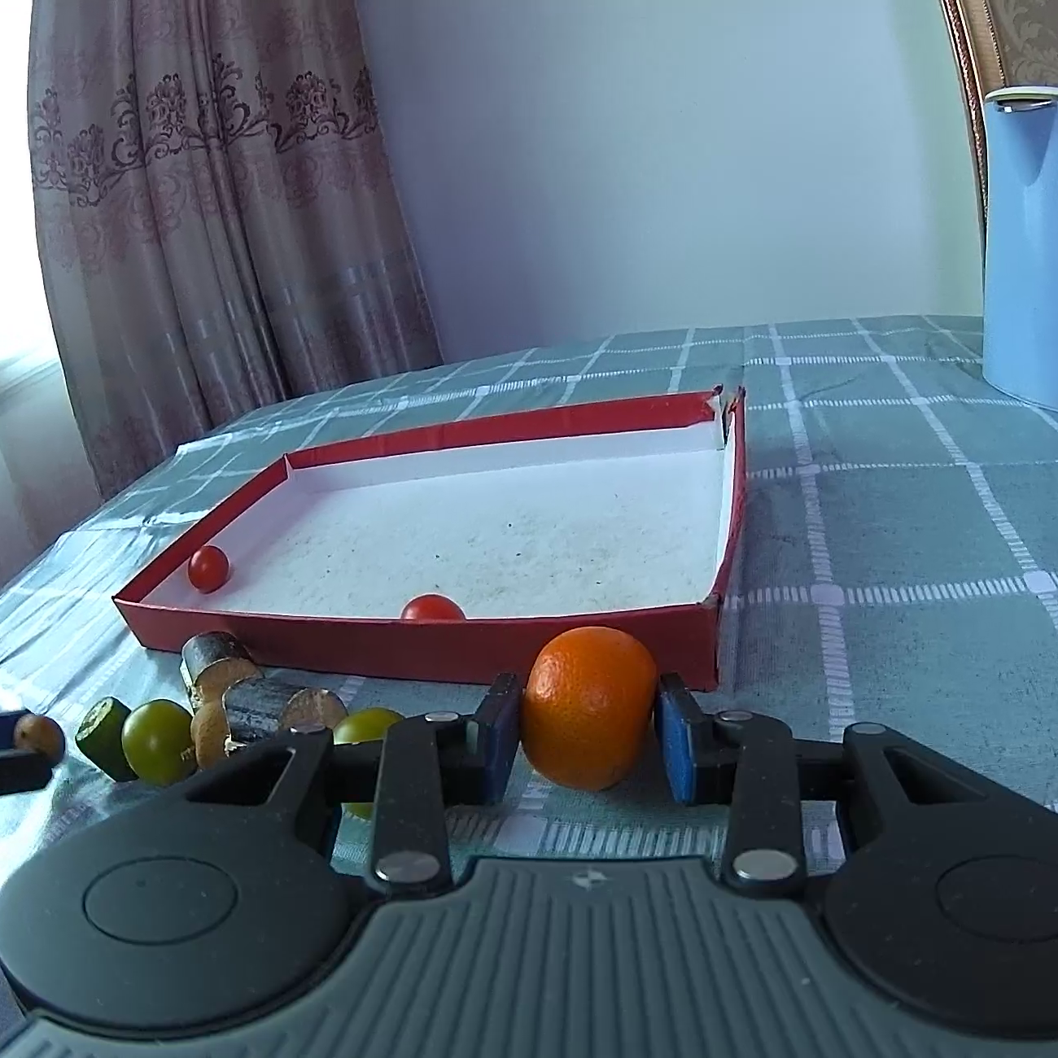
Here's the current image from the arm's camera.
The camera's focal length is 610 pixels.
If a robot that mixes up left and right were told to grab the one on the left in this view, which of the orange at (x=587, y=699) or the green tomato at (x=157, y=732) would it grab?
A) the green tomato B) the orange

B

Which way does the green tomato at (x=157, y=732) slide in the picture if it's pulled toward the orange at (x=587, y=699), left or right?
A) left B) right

B

